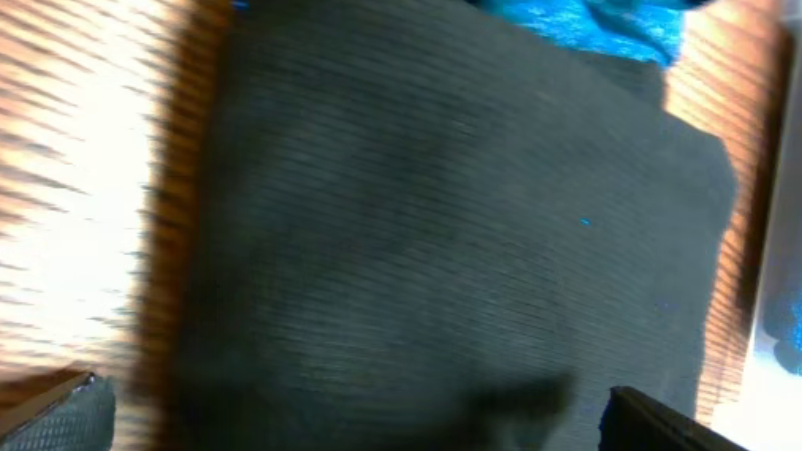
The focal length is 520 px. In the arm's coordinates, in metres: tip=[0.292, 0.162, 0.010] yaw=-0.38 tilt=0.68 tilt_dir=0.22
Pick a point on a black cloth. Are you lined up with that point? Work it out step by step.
Black cloth: pixel (465, 203)
Where the gripper would land if lowered vertically: (348, 405)
Error right in the image ≈ 0.020 m
Error up in the image ≈ 0.037 m
Image right, in the arm's axes = (cos(yaw), sin(yaw)) = (cos(-0.38), sin(-0.38)) = (0.929, -0.371)
Image up, in the arm's axes = (-sin(yaw), cos(yaw)) = (0.371, 0.929)
Move = error right · image right + error up · image up = 0.020 · (0.929, -0.371) + 0.037 · (0.371, 0.929) = (0.032, 0.027) m
Target = tip + move = (0.292, 0.162) + (0.032, 0.027) = (0.324, 0.189) m
Distance to move = √(0.032² + 0.027²) = 0.042 m
Lined up (within 0.02 m)? 0.042 ≥ 0.02, so no
